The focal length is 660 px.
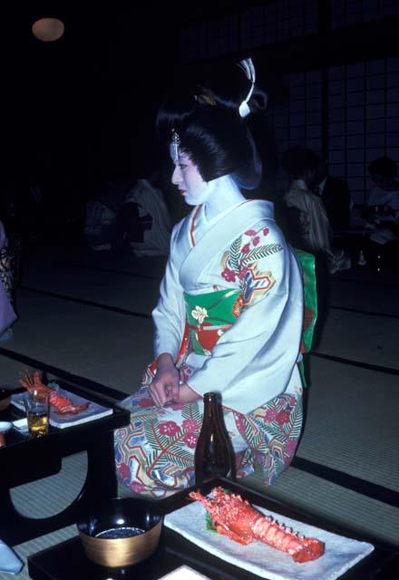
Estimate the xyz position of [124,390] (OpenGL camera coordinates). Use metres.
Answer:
(-0.36, -0.48, -3.15)

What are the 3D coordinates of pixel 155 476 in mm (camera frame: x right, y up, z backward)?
(-135, -572, -2016)

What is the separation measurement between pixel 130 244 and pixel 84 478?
6.07 meters

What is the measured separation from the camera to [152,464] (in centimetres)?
200

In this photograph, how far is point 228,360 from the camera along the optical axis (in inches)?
76.2

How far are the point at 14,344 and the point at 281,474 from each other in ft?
7.86

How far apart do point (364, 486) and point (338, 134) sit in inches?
253

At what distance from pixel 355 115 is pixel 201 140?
6356mm

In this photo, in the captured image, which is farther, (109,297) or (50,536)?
(109,297)

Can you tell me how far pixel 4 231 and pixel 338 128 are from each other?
495 cm

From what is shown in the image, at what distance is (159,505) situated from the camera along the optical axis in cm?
130

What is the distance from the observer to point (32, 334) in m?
4.40

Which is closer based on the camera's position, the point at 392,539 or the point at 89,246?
the point at 392,539

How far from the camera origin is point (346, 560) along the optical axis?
1.11m

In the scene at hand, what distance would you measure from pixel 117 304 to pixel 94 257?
9.80 ft

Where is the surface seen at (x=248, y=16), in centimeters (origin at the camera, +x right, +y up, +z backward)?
(60, 340, -818)

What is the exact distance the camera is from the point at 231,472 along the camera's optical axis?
5.67 ft

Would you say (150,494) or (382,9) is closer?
(150,494)

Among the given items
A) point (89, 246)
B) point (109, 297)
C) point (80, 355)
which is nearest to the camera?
point (80, 355)

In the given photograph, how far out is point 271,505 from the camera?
1311mm

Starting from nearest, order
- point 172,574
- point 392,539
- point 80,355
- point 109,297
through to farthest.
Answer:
point 172,574, point 392,539, point 80,355, point 109,297

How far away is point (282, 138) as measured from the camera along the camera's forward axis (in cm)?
847

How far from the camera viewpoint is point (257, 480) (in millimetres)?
2248
